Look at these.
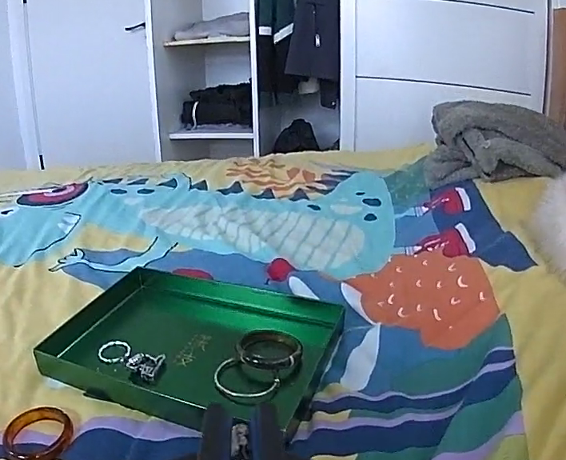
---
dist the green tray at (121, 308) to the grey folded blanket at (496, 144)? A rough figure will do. about 0.71 meters
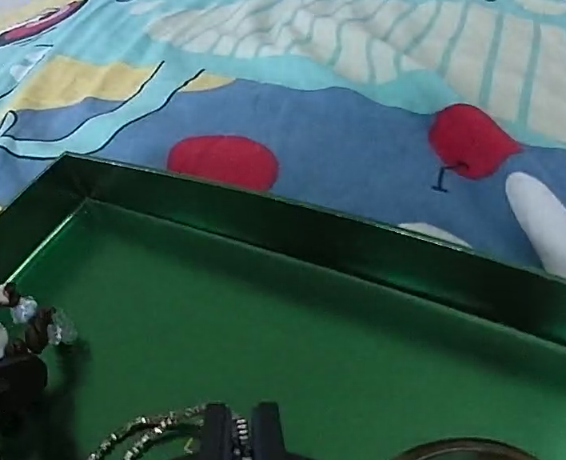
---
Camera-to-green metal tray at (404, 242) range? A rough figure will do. about 0.17 meters
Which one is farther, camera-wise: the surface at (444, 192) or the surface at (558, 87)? the surface at (558, 87)
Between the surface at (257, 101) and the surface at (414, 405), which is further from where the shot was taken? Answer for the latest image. the surface at (257, 101)
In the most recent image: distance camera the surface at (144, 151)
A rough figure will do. about 0.28 meters
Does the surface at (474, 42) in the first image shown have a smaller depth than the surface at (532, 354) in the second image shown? nope
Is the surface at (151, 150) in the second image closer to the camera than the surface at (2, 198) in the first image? yep
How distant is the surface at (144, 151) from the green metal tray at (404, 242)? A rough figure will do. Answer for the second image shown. about 0.17 meters
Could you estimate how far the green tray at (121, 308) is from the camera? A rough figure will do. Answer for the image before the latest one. about 0.63 meters
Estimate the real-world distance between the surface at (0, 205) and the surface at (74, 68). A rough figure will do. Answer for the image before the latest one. about 1.60 meters
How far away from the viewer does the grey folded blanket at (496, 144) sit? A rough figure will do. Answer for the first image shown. about 0.86 meters
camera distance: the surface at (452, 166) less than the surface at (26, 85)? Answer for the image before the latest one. yep
